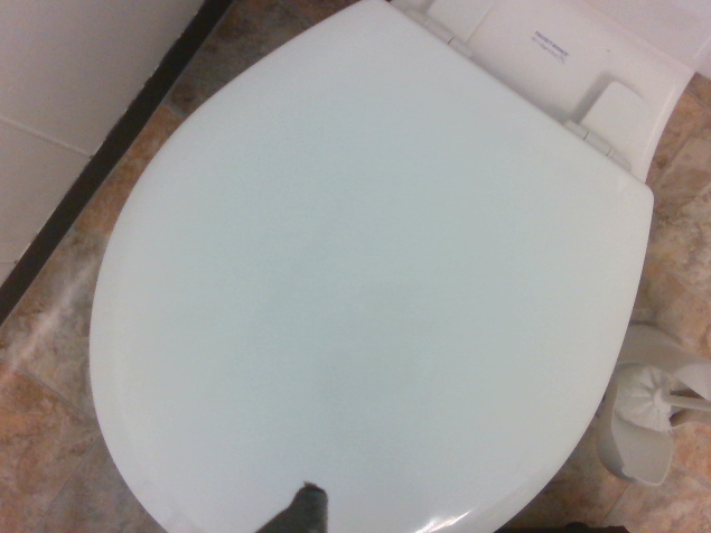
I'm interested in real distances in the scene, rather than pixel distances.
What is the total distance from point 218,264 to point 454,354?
0.152m

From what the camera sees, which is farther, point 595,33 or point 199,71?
point 199,71

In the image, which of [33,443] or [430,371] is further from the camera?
[33,443]

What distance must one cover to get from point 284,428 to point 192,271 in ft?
0.360

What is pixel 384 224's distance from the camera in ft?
1.362

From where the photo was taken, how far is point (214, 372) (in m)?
0.408

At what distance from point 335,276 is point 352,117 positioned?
101mm

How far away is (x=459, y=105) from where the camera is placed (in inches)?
16.78

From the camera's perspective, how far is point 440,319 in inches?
16.13

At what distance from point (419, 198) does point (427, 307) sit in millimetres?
67

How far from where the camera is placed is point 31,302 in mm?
811

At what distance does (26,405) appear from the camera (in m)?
0.808

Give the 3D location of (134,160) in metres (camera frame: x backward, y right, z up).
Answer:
(-0.817, -0.264, 0.127)

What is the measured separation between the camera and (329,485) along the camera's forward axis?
401mm

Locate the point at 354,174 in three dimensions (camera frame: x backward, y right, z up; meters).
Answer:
(-0.419, -0.001, 0.057)

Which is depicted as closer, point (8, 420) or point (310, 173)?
point (310, 173)

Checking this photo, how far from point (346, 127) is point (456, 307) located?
0.429 feet

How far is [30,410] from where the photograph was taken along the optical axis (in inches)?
31.79

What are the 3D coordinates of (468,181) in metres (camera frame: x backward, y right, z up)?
(-0.419, 0.070, 0.052)

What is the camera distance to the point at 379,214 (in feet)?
1.364

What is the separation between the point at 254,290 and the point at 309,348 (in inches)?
1.91
